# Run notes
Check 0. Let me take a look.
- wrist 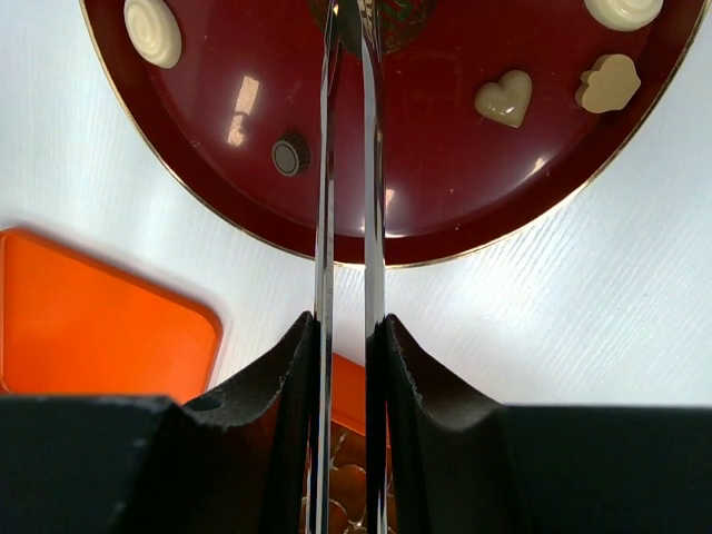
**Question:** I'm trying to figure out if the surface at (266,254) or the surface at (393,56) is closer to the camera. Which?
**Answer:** The surface at (393,56).

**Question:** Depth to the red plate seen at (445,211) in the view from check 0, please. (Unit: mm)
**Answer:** Around 260 millimetres.

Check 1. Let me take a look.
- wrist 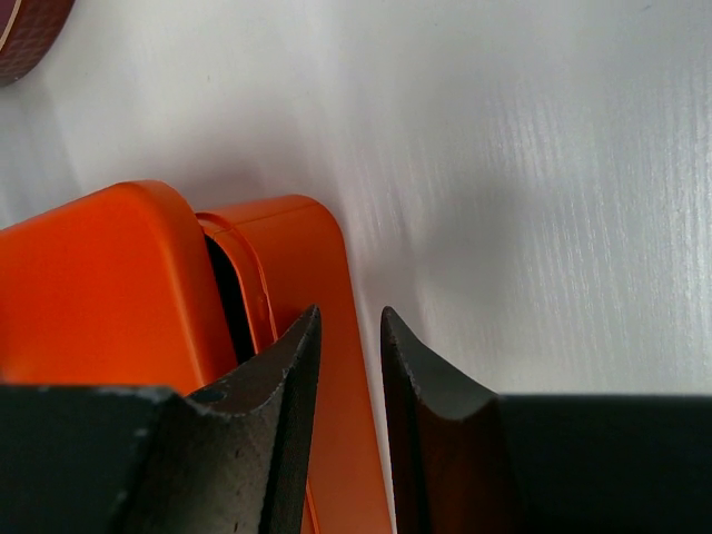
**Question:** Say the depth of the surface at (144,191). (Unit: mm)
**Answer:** Around 125 millimetres.

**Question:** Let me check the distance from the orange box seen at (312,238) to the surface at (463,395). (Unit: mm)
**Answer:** Around 90 millimetres.

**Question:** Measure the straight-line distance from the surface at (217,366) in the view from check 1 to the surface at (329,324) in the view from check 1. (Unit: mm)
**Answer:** Around 43 millimetres.

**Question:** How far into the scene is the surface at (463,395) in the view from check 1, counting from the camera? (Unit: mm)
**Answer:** Around 76 millimetres.

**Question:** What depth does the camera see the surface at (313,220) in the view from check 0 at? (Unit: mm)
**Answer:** Around 275 millimetres.

